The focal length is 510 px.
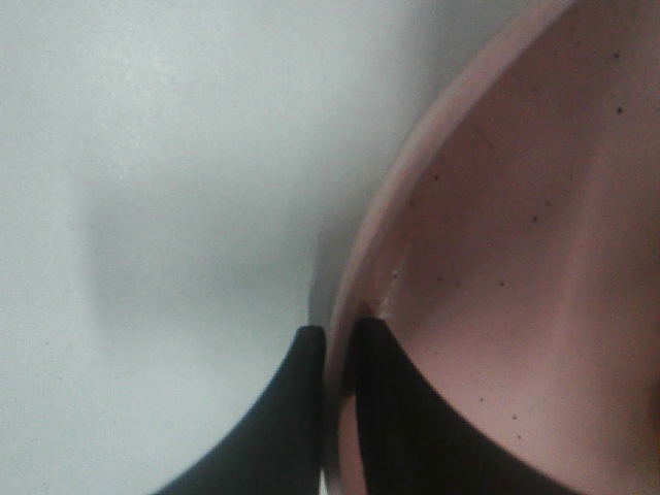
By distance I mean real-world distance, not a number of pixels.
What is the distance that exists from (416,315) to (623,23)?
0.075m

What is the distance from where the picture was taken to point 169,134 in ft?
0.368

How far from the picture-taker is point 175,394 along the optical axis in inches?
5.55

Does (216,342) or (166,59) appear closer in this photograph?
(166,59)

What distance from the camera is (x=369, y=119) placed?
0.114 meters

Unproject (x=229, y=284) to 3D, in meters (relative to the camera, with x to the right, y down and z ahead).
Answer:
(-0.025, 0.014, 0.128)

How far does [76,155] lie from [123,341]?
1.94 inches

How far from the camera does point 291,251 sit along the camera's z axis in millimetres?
126

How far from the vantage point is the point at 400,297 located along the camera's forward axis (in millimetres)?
121

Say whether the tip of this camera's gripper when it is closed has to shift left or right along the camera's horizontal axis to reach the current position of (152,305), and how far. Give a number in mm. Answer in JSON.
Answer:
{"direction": "left", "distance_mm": 45}

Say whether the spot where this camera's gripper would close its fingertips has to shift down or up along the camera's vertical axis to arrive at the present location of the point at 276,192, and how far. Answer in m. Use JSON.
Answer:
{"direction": "up", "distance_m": 0.040}

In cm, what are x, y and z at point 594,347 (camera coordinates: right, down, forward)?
(6.8, 3.1, 13.4)

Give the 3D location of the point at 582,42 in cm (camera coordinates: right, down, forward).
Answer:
(5.1, -3.8, 10.5)

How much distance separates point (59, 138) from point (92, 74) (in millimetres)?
16

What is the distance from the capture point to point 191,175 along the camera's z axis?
116mm

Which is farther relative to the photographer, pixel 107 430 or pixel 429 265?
pixel 107 430

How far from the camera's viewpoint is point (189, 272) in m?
0.126

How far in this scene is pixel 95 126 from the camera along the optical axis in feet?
0.362

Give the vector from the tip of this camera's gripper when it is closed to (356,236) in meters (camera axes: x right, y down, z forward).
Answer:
(0.006, -0.029, 0.003)

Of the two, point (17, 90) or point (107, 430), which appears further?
point (107, 430)

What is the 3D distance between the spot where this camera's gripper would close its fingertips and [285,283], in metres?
0.023

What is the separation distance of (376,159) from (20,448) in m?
0.127

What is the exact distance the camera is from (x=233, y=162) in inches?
4.55

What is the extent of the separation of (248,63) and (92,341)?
0.081m
